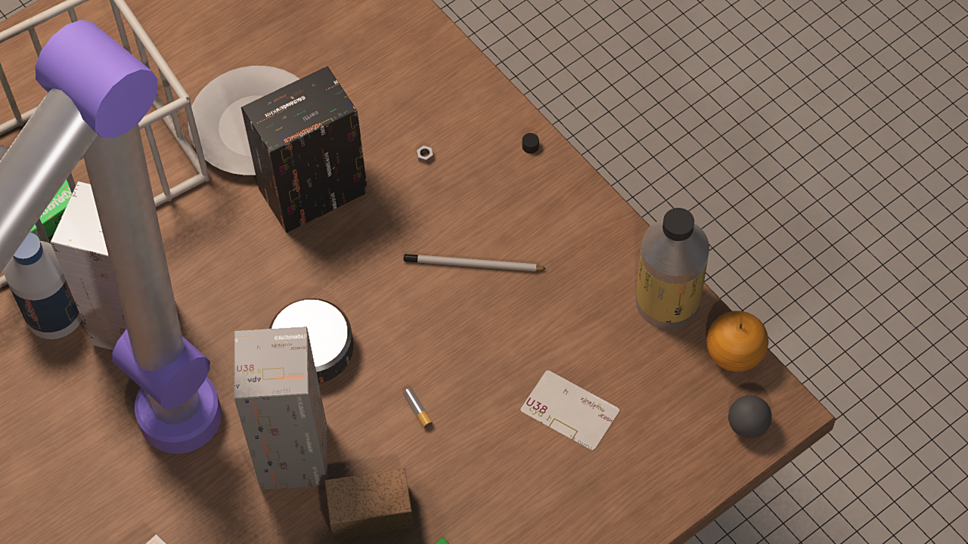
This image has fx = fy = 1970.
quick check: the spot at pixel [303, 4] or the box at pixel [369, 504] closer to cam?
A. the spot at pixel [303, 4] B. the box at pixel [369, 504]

B

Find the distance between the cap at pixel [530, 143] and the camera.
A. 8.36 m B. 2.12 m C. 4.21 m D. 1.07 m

B

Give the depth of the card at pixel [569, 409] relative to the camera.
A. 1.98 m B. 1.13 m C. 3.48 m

A

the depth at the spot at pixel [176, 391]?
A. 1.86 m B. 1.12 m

A

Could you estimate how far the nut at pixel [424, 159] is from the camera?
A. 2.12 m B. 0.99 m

A

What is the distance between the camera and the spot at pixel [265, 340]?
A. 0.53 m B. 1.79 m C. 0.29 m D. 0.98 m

B

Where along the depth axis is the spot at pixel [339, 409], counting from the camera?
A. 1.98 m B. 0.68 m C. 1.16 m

A

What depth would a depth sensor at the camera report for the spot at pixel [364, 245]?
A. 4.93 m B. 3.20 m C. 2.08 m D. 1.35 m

C

